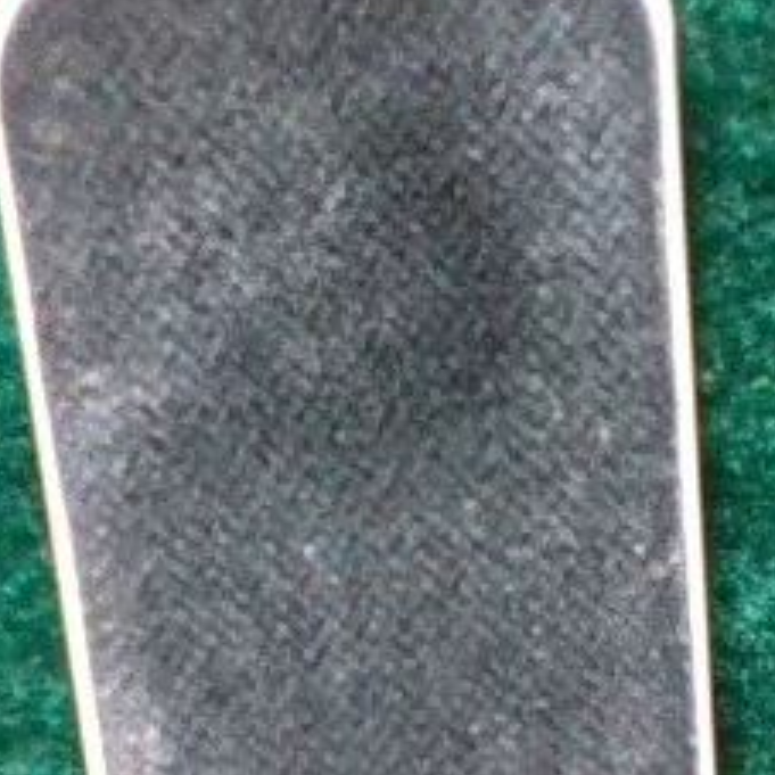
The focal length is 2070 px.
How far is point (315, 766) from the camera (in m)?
0.180
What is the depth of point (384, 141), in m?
0.165
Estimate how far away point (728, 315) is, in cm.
20.6
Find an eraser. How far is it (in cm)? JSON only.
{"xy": [356, 486], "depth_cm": 17.3}
